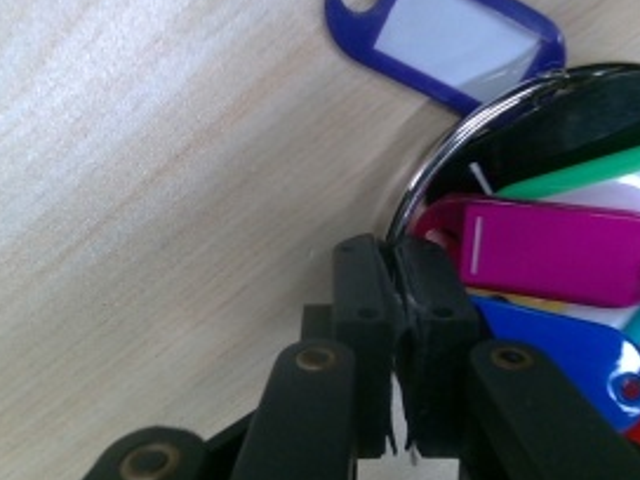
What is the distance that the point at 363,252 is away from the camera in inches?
3.41

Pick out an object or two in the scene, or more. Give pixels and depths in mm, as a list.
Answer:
- purple tag (445, 31): 94 mm

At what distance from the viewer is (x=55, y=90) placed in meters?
0.09

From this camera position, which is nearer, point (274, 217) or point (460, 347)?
point (460, 347)

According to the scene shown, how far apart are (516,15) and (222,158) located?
0.202 feet

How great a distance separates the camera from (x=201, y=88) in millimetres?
94

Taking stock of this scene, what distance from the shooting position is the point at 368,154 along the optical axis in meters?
0.10

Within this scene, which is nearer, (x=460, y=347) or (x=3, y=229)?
(x=460, y=347)

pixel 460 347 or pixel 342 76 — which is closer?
pixel 460 347

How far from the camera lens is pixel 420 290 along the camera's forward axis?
76mm

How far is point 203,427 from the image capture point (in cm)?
11.5

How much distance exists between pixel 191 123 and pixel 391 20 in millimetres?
41

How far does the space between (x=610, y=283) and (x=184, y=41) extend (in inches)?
3.21

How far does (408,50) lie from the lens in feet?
0.31

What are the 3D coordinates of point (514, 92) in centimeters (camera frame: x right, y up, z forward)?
(3.2, 2.5, 8.4)

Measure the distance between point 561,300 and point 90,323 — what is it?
8.8cm

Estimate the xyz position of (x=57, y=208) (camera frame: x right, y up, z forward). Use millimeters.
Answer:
(-49, 6, 97)

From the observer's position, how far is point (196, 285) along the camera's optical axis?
0.10 meters
